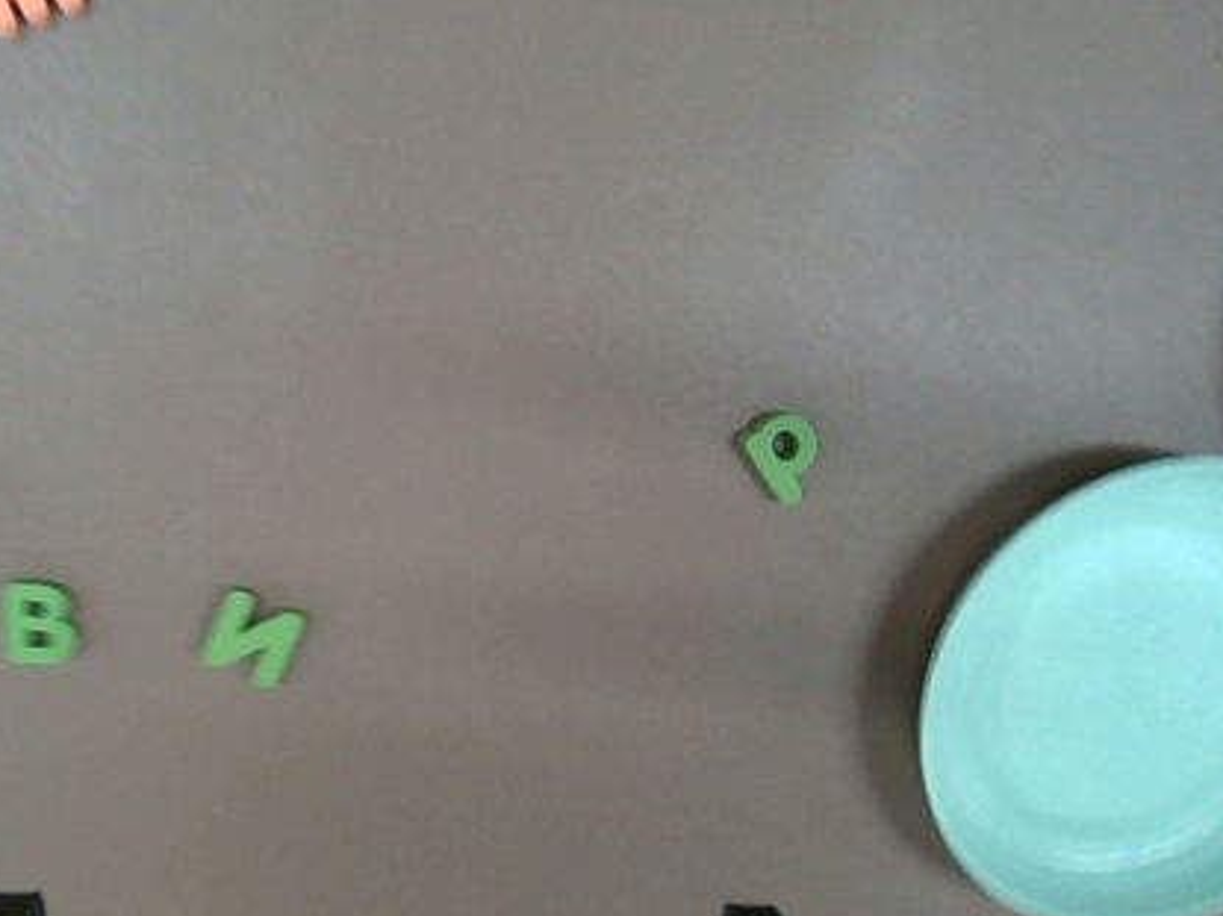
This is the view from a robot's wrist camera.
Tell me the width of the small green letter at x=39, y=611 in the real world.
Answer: 2.8 centimetres
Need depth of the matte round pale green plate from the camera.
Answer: 49.1 centimetres
